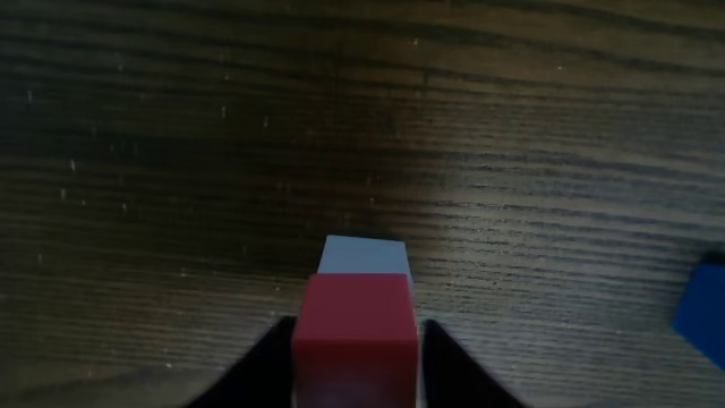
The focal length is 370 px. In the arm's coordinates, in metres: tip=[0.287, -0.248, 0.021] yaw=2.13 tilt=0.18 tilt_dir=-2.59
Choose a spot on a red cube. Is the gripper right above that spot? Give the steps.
Red cube: at (356, 332)
Where the gripper would land: (358, 281)
Offset right in the image ≈ 0.000 m
Offset up in the image ≈ 0.017 m, after correcting for the viewing angle (in raw pixels, the point is below the landing spot)
Image right, in the arm's axes = (cos(yaw), sin(yaw)) = (cos(2.13), sin(2.13)) = (-0.531, 0.848)
Image up, in the arm's axes = (-sin(yaw), cos(yaw)) = (-0.848, -0.531)
Move = offset right × image right + offset up × image up = 0.000 × (-0.531, 0.848) + 0.017 × (-0.848, -0.531) = (-0.014, -0.009) m
New position = tip + move = (0.287, -0.248) + (-0.014, -0.009) = (0.273, -0.257) m
Length of the move = √((-0.014)² + (-0.009)²) = 0.017 m
Lined up (within 0.02 m)? 0.017 < 0.02, so yes
